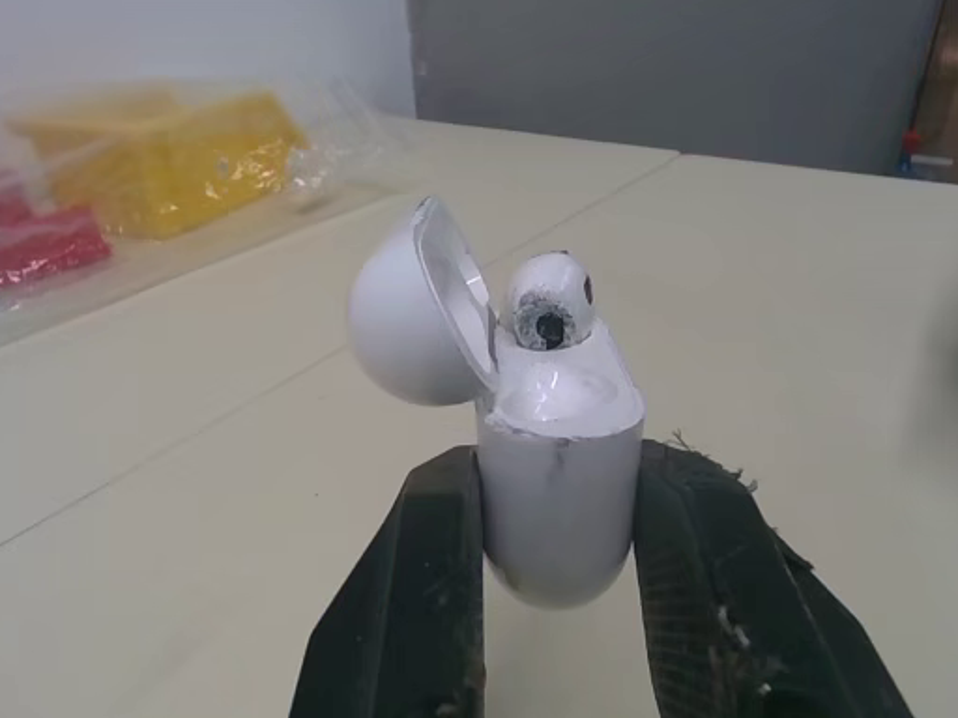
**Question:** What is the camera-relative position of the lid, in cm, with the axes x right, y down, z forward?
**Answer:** (-0.8, -0.9, 7.8)

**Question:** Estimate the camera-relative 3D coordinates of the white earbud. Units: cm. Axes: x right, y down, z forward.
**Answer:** (0.6, -1.2, 8.4)

